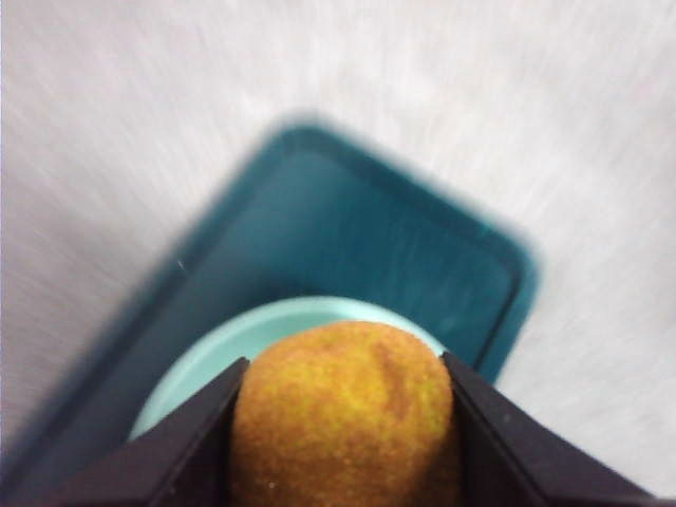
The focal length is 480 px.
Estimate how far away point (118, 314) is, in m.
0.221
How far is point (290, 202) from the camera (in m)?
0.252
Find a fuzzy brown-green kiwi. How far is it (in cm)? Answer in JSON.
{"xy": [343, 421], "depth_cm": 8.5}
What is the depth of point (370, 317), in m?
0.186
